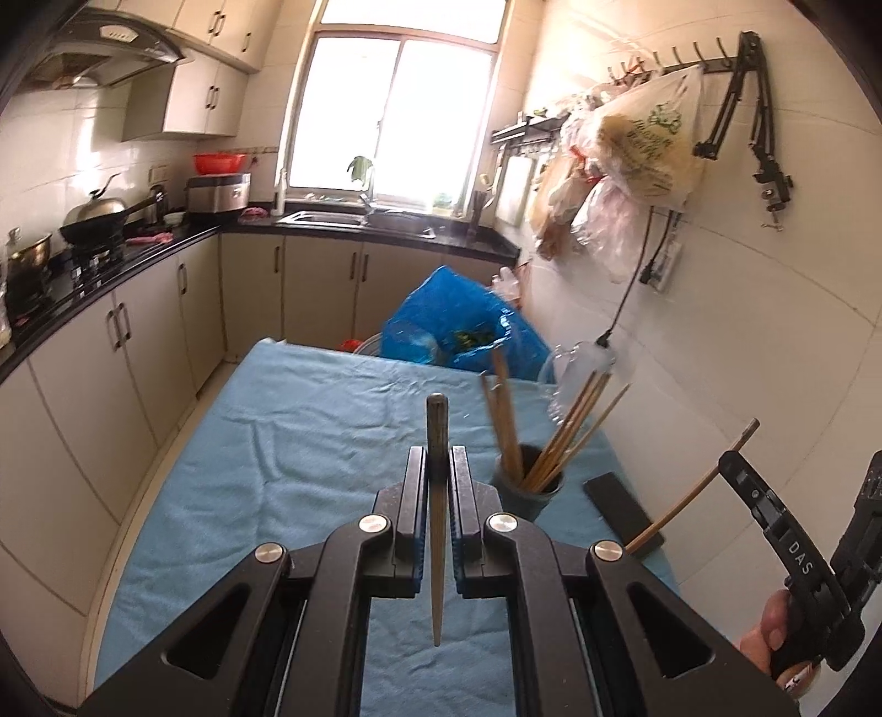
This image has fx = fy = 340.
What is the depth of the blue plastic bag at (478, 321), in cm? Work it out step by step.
Actual size ≈ 37.8 cm
Edges: (398, 309), (535, 331)
Size in pixels = √((535 − 398)² + (331 − 309)²) = 139 px
Distance = focal length × actual size ÷ size in pixels = 340 × 37.8 ÷ 139 = 92.5 cm
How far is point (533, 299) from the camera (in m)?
1.28
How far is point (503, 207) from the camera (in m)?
1.64
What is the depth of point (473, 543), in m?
0.07
